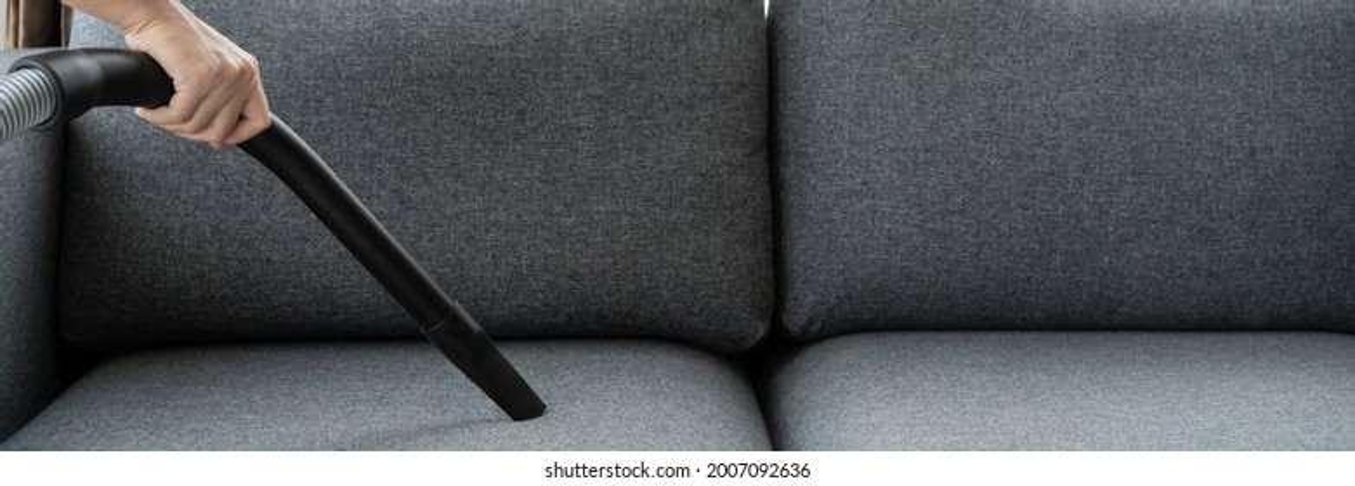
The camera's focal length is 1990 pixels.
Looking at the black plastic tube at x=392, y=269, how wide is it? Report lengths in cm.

3cm.

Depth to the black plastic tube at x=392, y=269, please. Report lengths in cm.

157cm.

